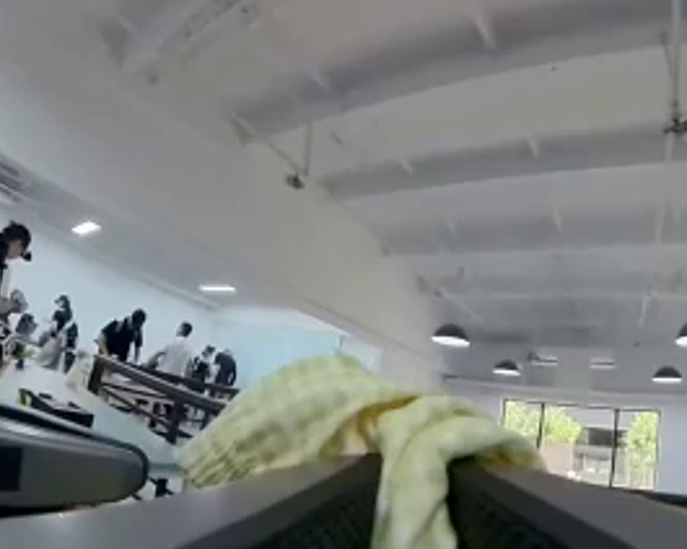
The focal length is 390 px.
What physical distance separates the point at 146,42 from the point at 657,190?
17.263 feet

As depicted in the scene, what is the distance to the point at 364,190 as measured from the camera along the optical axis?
487.6 cm

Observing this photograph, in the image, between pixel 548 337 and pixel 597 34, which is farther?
pixel 548 337

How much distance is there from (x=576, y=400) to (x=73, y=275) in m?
8.371

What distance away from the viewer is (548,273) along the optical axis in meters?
5.301

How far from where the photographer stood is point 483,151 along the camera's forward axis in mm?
3892

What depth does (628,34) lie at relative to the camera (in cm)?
193.1

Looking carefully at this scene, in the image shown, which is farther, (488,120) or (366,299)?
(366,299)

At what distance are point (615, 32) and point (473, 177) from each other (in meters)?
2.131

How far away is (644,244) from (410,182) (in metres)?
2.973

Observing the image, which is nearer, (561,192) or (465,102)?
(465,102)

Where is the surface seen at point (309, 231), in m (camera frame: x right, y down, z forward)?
(-0.457, -0.568, 5.262)

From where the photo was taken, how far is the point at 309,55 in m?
3.116

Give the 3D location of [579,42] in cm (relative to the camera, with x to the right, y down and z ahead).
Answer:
(157.6, -163.8, 214.4)

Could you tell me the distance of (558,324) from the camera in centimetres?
613.8

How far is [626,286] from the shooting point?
478.3 cm

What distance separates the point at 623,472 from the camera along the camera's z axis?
5.397 meters

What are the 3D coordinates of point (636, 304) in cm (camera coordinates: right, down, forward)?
(451.6, 50.1, 501.4)

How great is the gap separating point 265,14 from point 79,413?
2.713 meters

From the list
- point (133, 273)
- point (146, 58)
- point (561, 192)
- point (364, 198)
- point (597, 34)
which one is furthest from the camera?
point (133, 273)

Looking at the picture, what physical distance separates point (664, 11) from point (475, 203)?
3.103 meters

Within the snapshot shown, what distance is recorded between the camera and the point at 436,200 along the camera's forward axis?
4825mm

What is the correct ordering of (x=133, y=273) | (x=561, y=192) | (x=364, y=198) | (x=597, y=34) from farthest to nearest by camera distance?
(x=133, y=273)
(x=364, y=198)
(x=561, y=192)
(x=597, y=34)
